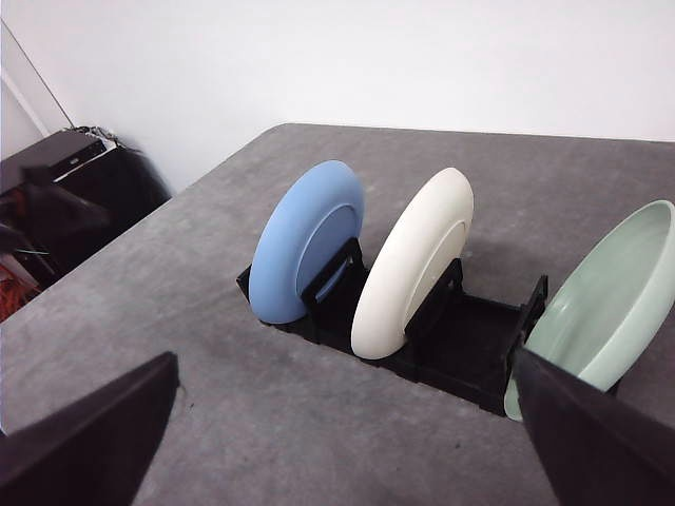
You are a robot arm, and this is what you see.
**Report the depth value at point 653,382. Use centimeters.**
41.4 centimeters

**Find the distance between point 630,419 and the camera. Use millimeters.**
84 millimeters

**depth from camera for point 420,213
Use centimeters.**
36.8 centimeters

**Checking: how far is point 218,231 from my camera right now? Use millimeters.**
830 millimeters

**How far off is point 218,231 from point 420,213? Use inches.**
21.2 inches

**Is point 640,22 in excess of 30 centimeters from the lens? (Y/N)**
Y

